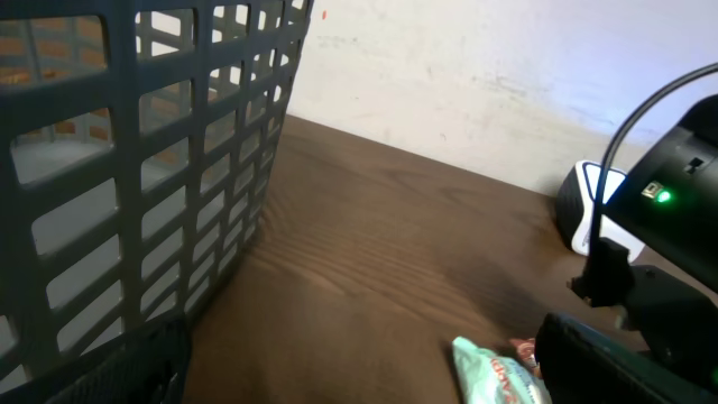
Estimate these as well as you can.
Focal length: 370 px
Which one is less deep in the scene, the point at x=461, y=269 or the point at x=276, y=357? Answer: point at x=276, y=357
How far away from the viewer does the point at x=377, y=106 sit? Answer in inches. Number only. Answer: 23.3
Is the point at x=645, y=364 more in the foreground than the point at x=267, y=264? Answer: yes
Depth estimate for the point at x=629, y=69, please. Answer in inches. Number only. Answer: 19.5
